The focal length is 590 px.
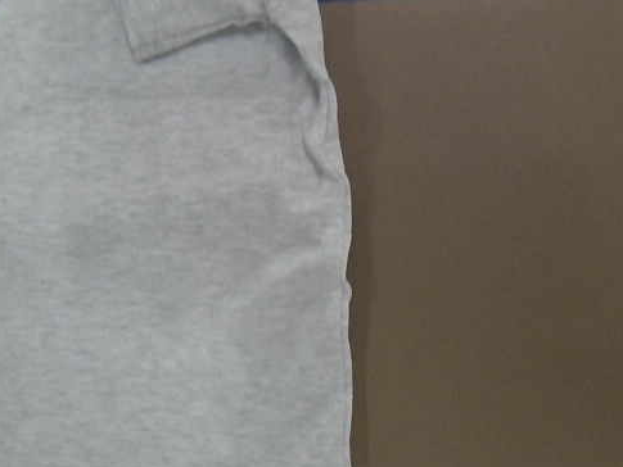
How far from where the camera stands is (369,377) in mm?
264

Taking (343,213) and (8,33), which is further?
(8,33)

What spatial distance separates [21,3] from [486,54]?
221 millimetres

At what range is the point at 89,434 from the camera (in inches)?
10.65

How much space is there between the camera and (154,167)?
0.274 meters

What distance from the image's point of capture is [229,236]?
0.876ft

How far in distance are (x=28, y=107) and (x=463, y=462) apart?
259 millimetres

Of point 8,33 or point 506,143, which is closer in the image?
point 506,143

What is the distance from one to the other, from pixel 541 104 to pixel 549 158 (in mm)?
24

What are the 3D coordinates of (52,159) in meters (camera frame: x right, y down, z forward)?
(-0.124, -0.035, 0.280)

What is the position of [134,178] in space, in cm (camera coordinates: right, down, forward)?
(-8.3, -2.5, 27.5)

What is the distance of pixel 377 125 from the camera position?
26.8 centimetres

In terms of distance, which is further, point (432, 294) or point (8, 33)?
point (8, 33)

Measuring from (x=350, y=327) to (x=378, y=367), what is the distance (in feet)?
0.071

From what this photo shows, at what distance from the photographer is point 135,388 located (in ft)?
0.880

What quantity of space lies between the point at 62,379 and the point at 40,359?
1.4 centimetres

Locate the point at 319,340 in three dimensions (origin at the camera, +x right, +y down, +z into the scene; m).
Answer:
(0.003, 0.047, 0.257)

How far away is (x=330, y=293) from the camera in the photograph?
0.259 meters

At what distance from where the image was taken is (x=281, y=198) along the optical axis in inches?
10.38

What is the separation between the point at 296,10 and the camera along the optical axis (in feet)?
0.852

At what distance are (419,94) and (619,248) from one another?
0.108 meters
